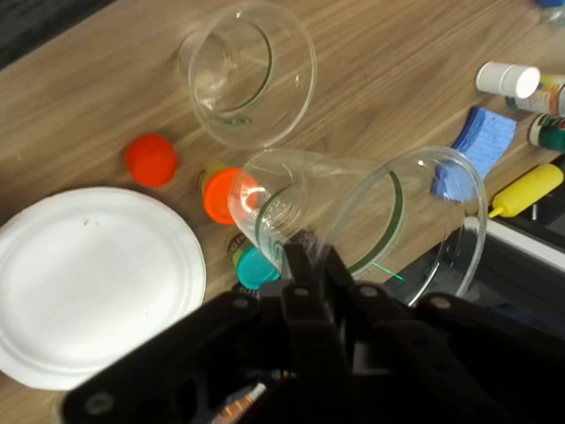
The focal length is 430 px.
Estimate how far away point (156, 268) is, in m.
0.446
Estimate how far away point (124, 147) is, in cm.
38.7
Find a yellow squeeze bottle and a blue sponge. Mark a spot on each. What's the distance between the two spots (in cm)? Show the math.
Yellow squeeze bottle: at (528, 190), depth ~ 59.8 cm
Blue sponge: at (484, 139), depth ~ 52.3 cm
Offset in the image plane ~ 12.0 cm
Depth offset = 59.8 - 52.3 = 7.5 cm
Total distance = sqrt(offset in the image plane**2 + depth offset**2) = sqrt(12.0**2 + 7.5**2) = 14.2 cm
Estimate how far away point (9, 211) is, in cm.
37.1
